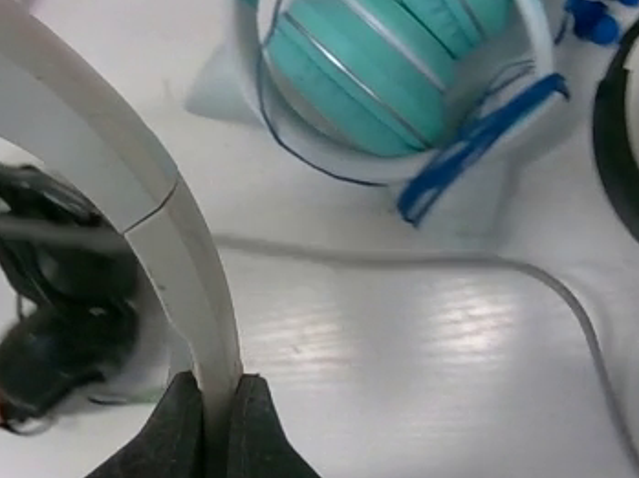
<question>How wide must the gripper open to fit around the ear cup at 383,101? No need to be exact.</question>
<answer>51 millimeters</answer>
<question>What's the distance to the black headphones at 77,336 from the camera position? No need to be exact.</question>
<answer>About 379 millimeters from the camera.</answer>
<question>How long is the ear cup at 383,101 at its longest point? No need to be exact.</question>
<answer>83 millimeters.</answer>
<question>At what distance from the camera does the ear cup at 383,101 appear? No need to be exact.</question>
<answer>Somewhere near 294 millimeters.</answer>
